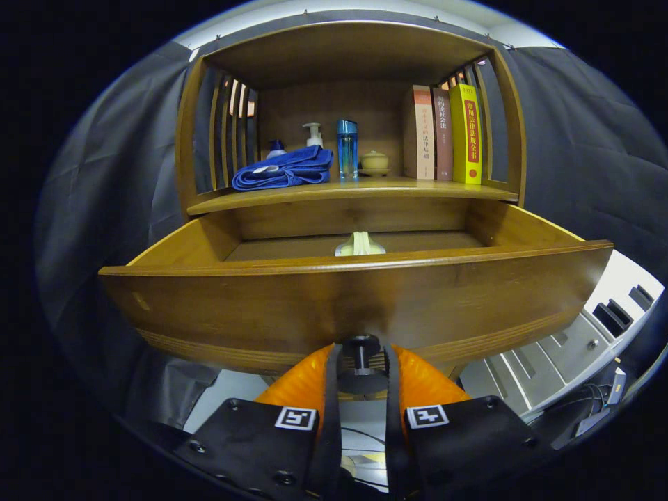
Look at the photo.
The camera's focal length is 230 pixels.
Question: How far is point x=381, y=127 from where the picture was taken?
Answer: 550 millimeters

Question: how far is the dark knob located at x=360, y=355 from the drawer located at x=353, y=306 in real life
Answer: 38 millimeters

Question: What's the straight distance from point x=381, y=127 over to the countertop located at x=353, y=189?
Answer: 416 millimeters

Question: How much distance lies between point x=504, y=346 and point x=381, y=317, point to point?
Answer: 134 millimeters

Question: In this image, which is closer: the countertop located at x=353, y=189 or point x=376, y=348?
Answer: point x=376, y=348

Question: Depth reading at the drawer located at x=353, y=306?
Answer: 136 millimeters

